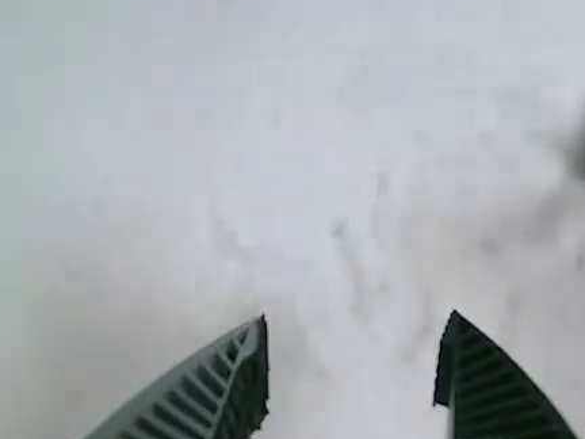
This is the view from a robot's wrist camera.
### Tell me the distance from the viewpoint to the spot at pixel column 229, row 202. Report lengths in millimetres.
269 mm, roughly.

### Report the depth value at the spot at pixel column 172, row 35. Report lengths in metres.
Depth: 0.338 m.

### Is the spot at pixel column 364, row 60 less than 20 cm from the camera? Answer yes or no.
No

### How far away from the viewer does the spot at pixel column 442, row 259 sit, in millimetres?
It's about 236 mm away.

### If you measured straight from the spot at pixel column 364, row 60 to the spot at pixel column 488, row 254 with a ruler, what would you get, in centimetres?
That's roughly 12.1 cm.

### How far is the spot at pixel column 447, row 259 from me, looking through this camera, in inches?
Roughly 9.3 in from the viewpoint.

